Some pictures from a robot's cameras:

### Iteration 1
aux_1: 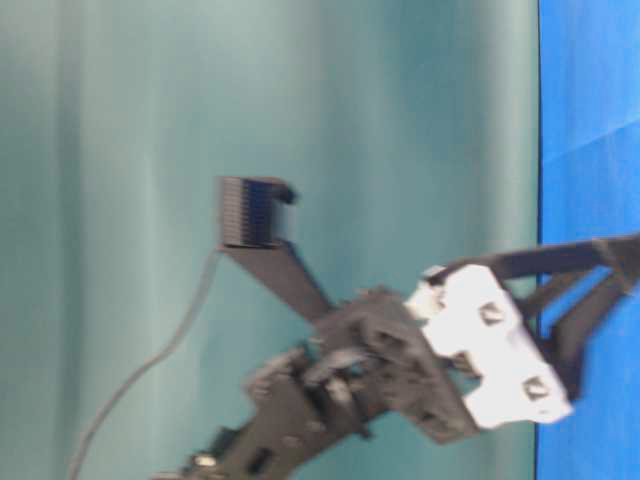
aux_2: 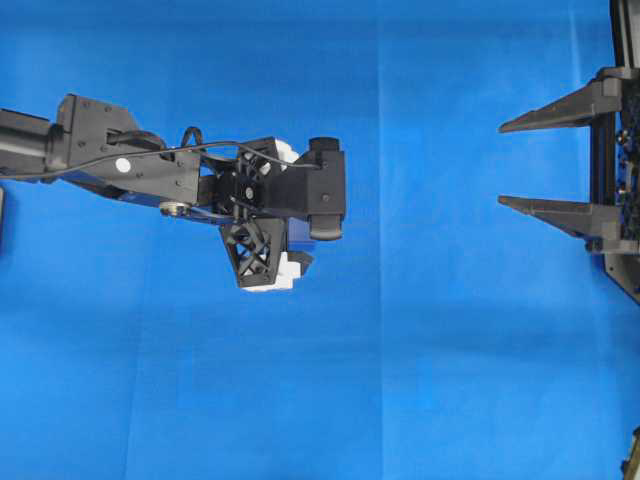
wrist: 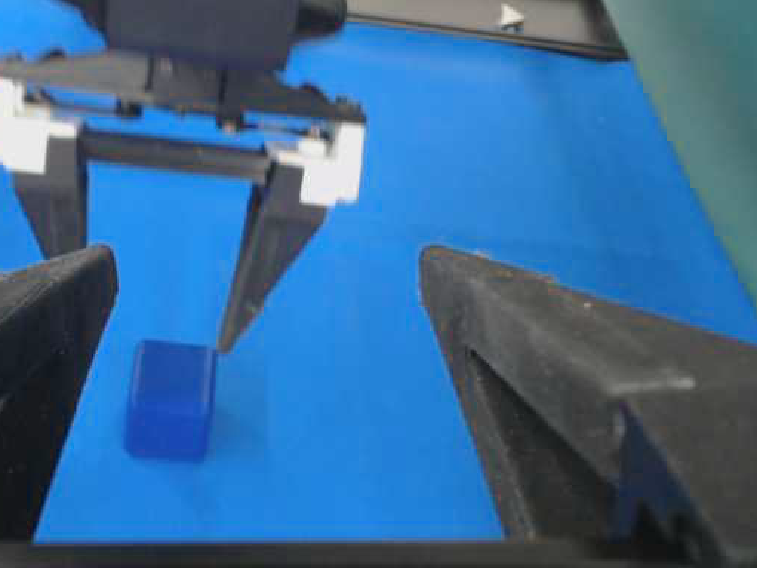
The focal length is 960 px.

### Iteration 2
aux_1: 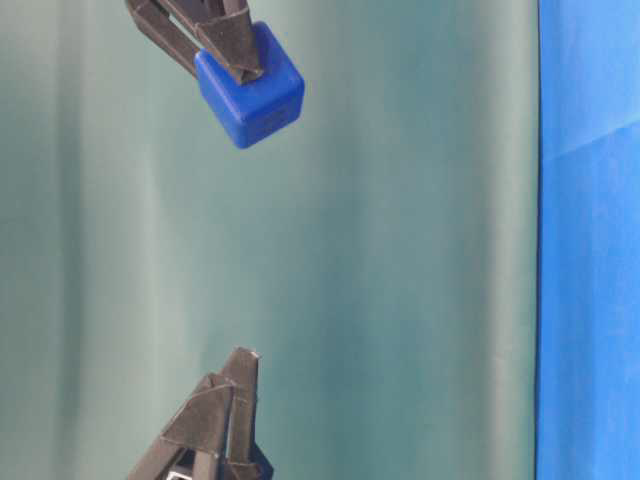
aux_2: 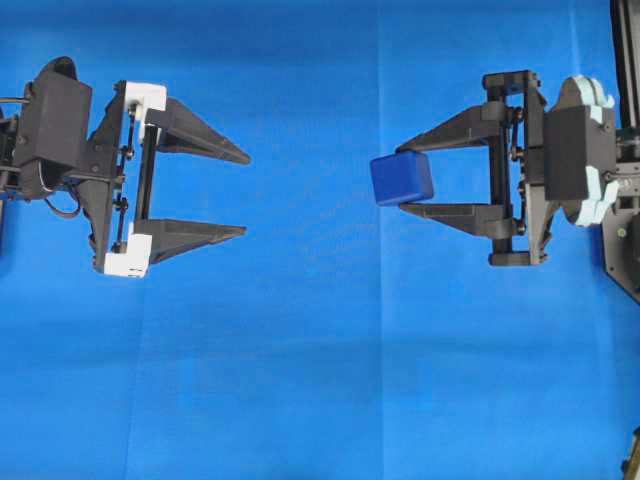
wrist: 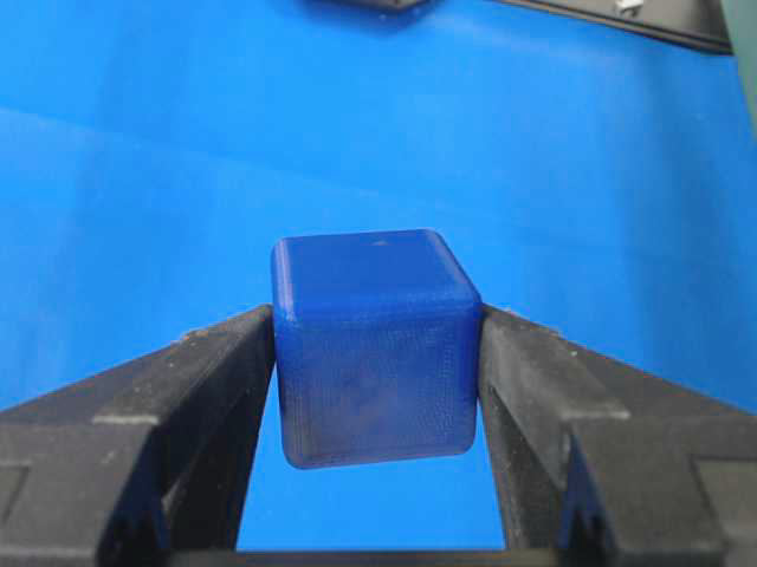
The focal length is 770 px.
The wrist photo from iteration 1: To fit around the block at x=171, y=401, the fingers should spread 4 cm.
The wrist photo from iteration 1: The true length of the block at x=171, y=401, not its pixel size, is 5 cm.
